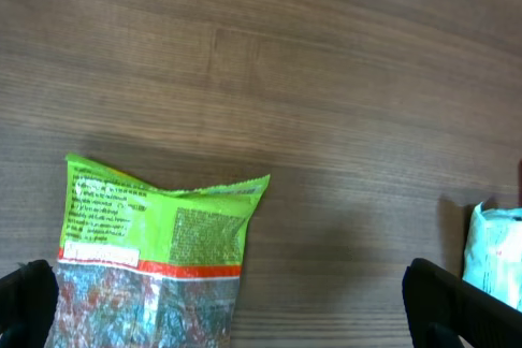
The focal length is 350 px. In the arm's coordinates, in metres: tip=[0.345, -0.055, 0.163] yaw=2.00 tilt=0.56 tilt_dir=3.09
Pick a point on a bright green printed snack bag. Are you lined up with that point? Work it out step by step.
Bright green printed snack bag: pixel (153, 241)
Spot straight below the gripper: (168, 212)
Gap right in the picture: about -0.010 m
Gap up in the picture: about -0.019 m
Picture right, in the arm's axes = (cos(yaw), sin(yaw)) = (cos(2.00), sin(2.00)) = (-0.416, 0.909)
Picture up, in the arm's axes = (-sin(yaw), cos(yaw)) = (-0.909, -0.416)
Move = gap right * picture right + gap up * picture up = -0.010 * (-0.416, 0.909) + (-0.019) * (-0.909, -0.416) = (0.021, -0.001) m
Goal = tip + move = (0.345, -0.055) + (0.021, -0.001) = (0.366, -0.056) m
Length of the move = sqrt(0.021^2 + (-0.001)^2) = 0.021 m
Lined up (within 0.02 m)? 0.021 >= 0.02, so no
